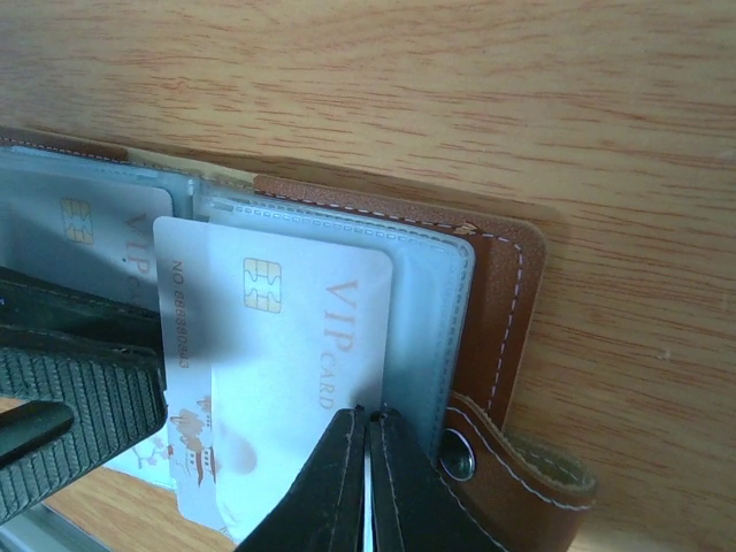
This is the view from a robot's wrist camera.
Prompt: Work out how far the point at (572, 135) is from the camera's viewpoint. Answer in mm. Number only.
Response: 71

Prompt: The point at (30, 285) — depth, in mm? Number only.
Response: 106

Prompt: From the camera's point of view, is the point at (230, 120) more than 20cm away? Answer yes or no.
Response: no

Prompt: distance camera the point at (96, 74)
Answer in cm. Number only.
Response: 11.4

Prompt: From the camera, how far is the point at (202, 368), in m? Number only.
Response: 0.105

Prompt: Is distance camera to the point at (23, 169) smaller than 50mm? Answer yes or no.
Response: no

